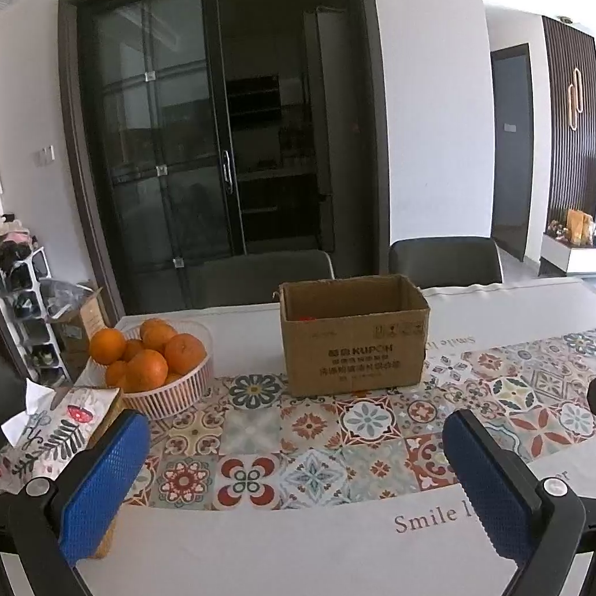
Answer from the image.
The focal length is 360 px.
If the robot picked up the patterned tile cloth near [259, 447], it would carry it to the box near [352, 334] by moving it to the right in the frame.
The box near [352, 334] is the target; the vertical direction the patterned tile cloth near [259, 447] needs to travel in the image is up.
